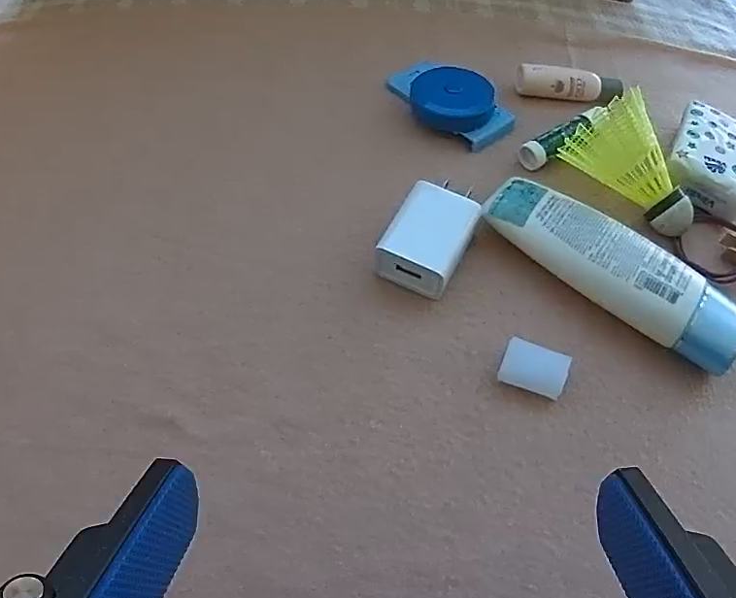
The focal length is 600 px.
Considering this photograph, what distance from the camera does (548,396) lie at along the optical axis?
24.6 cm

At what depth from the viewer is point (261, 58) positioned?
1.226 ft

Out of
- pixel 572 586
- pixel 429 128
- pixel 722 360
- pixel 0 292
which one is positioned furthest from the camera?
pixel 429 128

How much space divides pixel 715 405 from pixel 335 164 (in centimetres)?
23.3

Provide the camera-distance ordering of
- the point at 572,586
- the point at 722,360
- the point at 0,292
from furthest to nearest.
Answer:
1. the point at 0,292
2. the point at 722,360
3. the point at 572,586

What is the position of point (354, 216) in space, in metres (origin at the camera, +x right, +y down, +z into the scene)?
(-0.007, -0.042, 0.302)

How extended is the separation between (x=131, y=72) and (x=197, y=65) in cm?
4.8

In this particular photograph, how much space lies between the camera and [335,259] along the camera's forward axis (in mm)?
288

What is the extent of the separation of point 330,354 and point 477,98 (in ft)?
0.562

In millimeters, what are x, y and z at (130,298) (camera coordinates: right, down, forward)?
(-115, 0, 274)

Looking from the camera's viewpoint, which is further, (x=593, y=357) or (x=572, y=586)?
(x=593, y=357)

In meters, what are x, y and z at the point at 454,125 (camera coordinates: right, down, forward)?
(0.048, -0.097, 0.321)

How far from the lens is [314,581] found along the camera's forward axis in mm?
210

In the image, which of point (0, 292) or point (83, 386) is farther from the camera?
point (0, 292)

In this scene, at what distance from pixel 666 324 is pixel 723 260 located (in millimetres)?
87

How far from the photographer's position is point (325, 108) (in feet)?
1.136

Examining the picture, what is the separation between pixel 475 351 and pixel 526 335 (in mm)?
27

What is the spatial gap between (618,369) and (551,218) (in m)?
0.078

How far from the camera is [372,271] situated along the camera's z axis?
284mm

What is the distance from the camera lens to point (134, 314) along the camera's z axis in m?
0.269

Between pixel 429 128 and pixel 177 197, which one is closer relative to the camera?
pixel 177 197

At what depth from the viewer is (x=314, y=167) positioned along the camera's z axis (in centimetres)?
31.9

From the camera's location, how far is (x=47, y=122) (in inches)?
13.47
